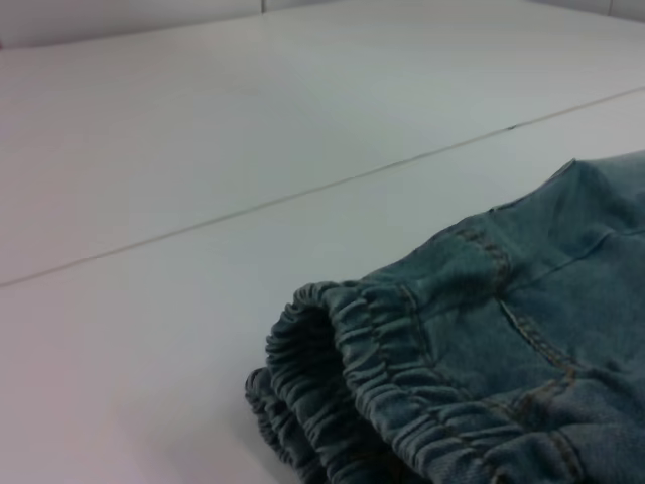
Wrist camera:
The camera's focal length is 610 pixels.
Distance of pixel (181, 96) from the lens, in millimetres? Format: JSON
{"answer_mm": 651}
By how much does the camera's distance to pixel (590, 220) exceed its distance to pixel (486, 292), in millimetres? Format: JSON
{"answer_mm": 59}
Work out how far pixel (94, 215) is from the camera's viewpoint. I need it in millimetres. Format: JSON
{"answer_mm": 422}
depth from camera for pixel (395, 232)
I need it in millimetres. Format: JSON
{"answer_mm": 394}
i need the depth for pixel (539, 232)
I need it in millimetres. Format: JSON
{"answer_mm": 335}
